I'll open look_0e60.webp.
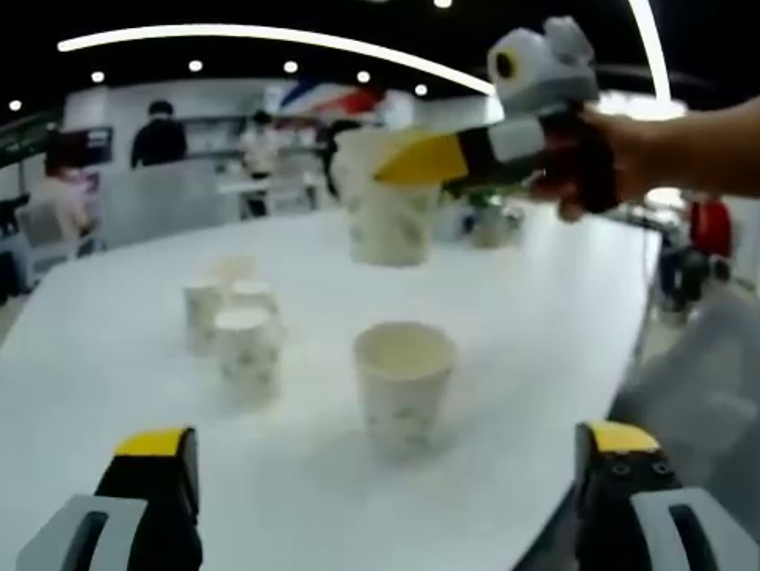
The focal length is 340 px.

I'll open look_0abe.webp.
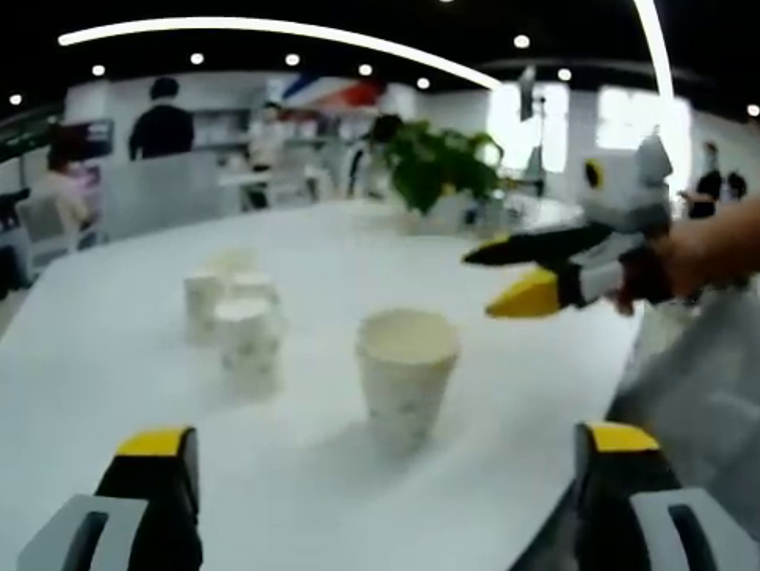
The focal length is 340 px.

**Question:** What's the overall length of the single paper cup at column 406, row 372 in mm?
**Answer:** 89

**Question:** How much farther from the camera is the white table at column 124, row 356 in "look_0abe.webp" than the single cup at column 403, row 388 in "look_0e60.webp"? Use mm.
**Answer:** 119

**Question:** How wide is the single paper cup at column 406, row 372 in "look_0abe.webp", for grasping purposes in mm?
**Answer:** 61

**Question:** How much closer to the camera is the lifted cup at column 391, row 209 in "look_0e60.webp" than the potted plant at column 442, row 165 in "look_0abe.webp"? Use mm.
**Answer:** 577

